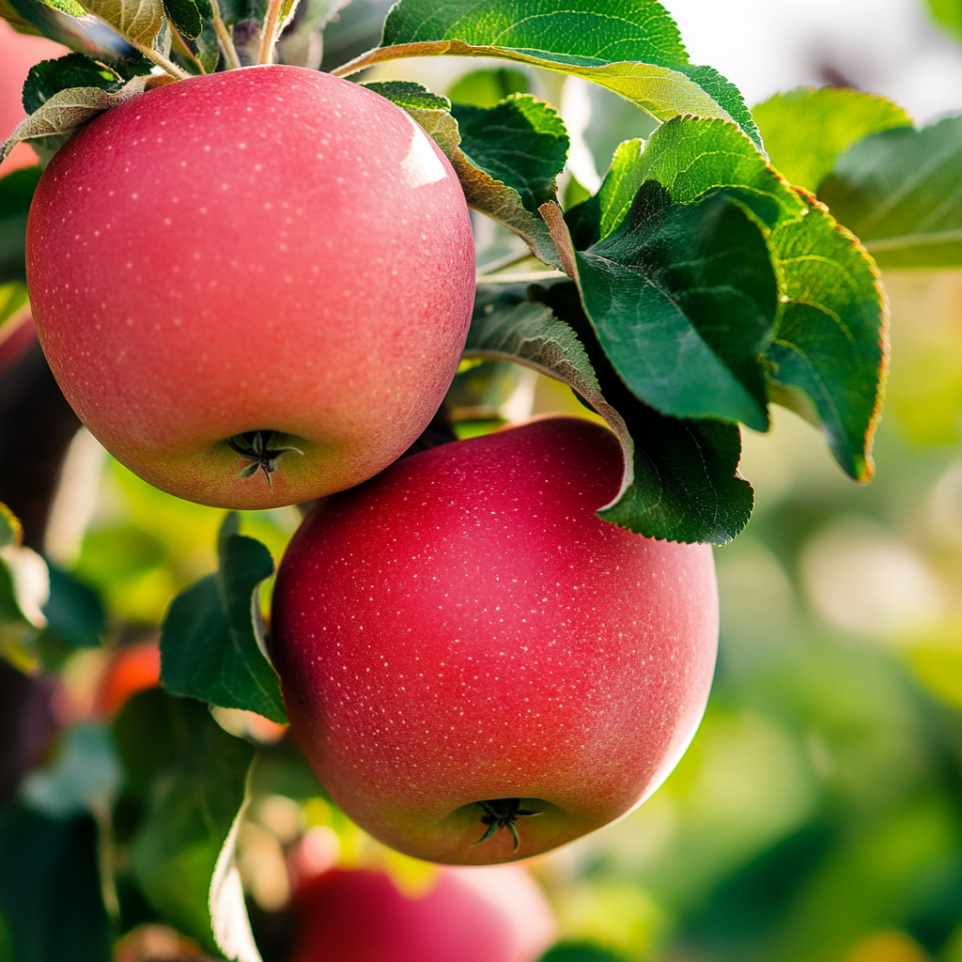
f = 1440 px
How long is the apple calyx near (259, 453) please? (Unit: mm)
roughly 14 mm

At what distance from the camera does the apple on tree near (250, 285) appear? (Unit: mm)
roughly 228 mm

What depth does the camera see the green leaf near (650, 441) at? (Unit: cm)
roughly 26.1 cm

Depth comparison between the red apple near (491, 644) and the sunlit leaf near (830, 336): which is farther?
the red apple

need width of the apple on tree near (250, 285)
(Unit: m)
roughly 0.073 m

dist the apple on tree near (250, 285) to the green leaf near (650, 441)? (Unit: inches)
roughly 3.1 in

